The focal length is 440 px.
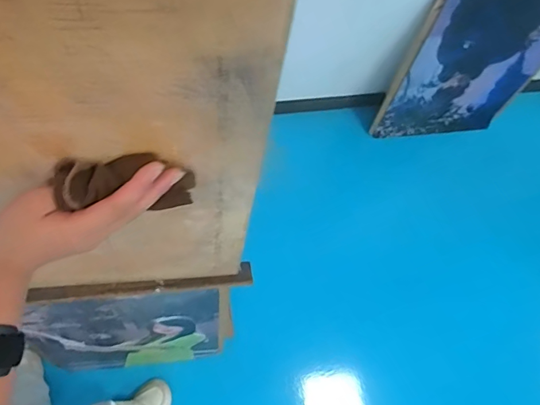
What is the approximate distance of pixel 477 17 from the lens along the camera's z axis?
44.01 inches

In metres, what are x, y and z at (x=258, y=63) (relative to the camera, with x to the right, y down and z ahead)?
(-0.008, -0.084, 0.264)

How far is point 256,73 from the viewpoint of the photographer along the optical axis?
10.70 inches

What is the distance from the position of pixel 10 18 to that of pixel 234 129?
0.17m

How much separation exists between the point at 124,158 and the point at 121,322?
0.62m

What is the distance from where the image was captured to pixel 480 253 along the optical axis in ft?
6.50

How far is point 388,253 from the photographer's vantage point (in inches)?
80.62

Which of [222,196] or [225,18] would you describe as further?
[222,196]

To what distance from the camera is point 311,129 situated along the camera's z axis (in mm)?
2039

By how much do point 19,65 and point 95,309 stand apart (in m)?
0.65

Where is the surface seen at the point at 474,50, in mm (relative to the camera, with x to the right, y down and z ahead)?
(535, -406, 1231)

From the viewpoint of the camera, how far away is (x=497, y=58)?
1288 millimetres

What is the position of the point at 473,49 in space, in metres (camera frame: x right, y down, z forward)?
(0.528, -0.406, 1.222)

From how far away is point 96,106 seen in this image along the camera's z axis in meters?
0.28

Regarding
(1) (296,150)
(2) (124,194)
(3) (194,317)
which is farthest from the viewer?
(1) (296,150)

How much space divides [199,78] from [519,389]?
1.84 metres

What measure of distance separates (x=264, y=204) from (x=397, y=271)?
2.142 ft

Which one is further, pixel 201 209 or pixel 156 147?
pixel 201 209

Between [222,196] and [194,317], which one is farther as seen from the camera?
[194,317]

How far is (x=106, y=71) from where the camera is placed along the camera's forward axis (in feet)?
0.82

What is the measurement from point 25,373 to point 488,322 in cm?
166.5

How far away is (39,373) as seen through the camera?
1123 millimetres

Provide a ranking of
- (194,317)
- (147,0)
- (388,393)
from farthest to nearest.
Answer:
(388,393), (194,317), (147,0)
